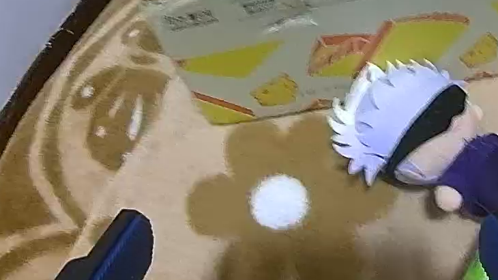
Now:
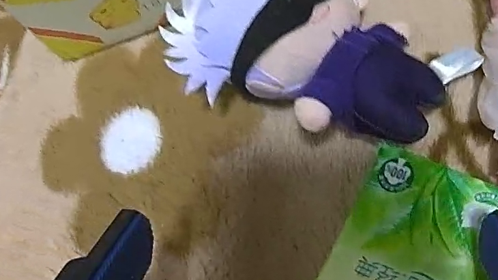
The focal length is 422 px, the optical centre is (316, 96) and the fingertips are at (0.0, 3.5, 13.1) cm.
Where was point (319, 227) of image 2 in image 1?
out of view
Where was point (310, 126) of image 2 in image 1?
[446, 207]
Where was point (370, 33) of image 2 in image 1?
[488, 141]
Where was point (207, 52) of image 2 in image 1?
[368, 143]
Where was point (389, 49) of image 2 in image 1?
out of view
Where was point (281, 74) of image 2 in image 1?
[425, 167]
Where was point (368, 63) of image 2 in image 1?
[487, 165]
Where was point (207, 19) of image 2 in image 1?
[371, 117]
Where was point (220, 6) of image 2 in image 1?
[383, 109]
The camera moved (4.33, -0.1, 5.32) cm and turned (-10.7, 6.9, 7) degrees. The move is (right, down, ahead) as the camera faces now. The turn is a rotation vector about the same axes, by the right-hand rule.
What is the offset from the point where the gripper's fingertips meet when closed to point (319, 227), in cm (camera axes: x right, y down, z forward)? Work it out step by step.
Same point in image 1: out of view, so can't triangulate
Estimated depth ~ 15.4 cm
Right of the camera = (x - centre x) * depth / focal length = (319 - 316) * 15.4 / 422 = 0.1 cm
Down from the camera = (y - centre y) * depth / focal length = (227 - 96) * 15.4 / 422 = 4.8 cm
Offset = (right, down, depth) - fingertips = (0.1, 4.8, 15.4) - (0.0, 3.5, 13.1) = (0.1, 1.3, 2.3) cm
Between the fingers? no
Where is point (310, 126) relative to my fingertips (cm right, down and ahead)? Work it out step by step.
Same point in image 1: (446, 207)
Lens distortion: too large to triangulate
Estimated depth ~ 14.4 cm
Right of the camera = (x - centre x) * depth / focal length = (310 - 316) * 14.4 / 422 = -0.2 cm
Down from the camera = (y - centre y) * depth / focal length = (126 - 96) * 14.4 / 422 = 1.0 cm
Offset = (right, down, depth) - fingertips = (-0.2, 1.0, 14.4) - (0.0, 3.5, 13.1) = (-0.2, -2.5, 1.3) cm
Between the fingers? no
